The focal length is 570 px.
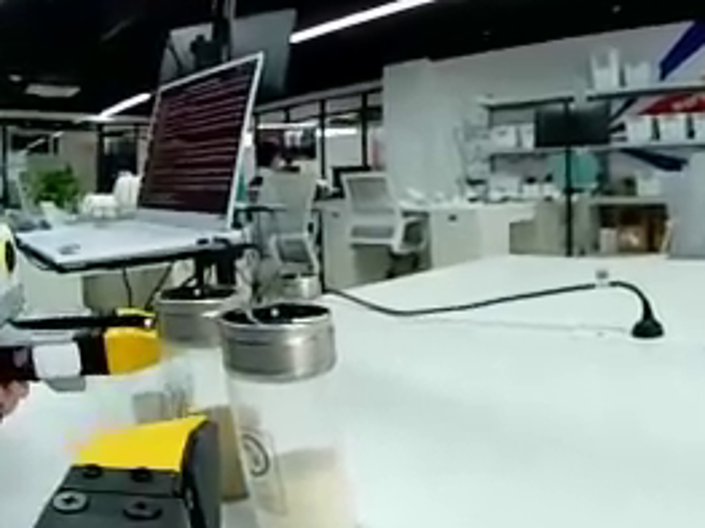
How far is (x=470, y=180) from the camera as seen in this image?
5.893m

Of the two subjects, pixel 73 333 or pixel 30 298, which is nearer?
pixel 73 333

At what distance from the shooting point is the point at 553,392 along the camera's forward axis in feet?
1.494

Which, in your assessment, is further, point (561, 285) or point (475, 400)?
point (561, 285)

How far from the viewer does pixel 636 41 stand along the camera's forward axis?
4.728 meters

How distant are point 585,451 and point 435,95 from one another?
229.52 inches

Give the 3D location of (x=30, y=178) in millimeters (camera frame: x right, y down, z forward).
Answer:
(-1911, -395, 2895)

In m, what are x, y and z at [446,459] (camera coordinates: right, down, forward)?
(0.056, 0.132, 0.361)

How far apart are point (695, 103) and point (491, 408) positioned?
519.4 cm

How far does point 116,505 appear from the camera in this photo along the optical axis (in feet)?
0.282

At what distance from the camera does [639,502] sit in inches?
10.51

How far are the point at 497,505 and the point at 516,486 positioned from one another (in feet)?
0.077

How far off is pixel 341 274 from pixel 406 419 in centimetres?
395.9

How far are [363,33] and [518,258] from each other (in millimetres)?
4710

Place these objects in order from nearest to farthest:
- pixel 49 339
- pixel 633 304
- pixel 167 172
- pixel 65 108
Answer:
pixel 49 339, pixel 633 304, pixel 167 172, pixel 65 108

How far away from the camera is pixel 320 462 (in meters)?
0.258

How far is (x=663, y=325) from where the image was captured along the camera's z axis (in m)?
0.597

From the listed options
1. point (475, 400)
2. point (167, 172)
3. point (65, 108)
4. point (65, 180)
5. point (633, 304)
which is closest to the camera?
point (475, 400)

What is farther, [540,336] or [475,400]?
[540,336]

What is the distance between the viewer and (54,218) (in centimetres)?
259.2

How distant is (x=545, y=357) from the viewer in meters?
0.547

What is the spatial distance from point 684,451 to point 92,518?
348mm

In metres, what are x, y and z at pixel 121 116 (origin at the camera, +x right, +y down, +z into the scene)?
(-2.502, -1.411, 5.496)
